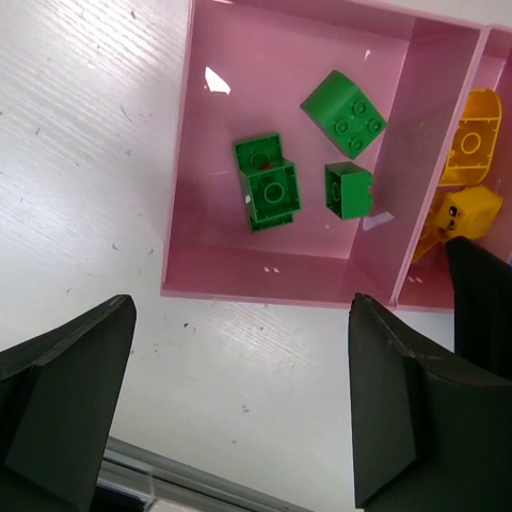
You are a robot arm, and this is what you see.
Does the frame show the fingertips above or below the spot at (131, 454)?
Above.
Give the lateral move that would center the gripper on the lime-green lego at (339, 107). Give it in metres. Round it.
Right 0.07 metres.
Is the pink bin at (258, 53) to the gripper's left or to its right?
Right.
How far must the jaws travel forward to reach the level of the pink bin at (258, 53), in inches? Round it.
7 inches.
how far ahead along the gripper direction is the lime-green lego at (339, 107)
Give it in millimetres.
159 millimetres.
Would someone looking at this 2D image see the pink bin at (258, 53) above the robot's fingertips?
Yes.
